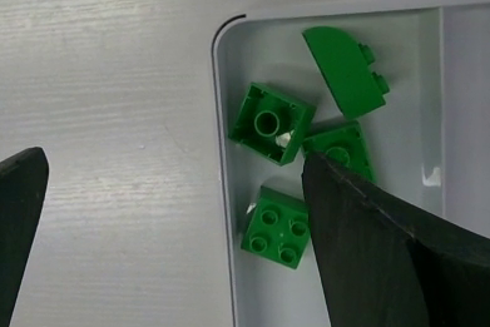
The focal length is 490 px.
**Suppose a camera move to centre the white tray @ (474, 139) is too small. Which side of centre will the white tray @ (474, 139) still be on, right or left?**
right

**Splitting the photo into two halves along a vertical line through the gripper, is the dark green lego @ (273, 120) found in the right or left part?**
right

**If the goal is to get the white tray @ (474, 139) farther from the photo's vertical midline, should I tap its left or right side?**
left

